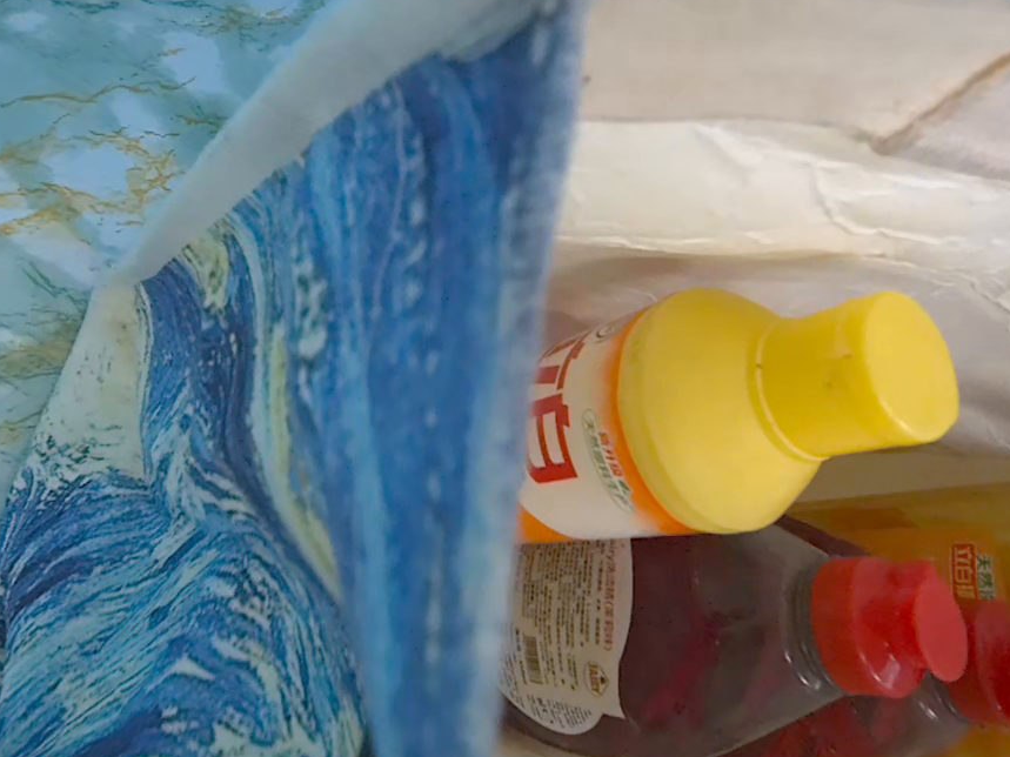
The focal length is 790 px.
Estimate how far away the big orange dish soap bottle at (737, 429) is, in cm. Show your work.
True span ≈ 5.2 cm
Edges: (731, 294), (742, 532)
Span in pixels = √((742 − 731)² + (532 − 294)²) = 238 px
Distance = focal length × true span ÷ span in pixels = 790 × 5.2 ÷ 238 = 17.3 cm
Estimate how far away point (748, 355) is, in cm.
17.2
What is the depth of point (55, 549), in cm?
23.9
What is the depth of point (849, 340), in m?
0.154
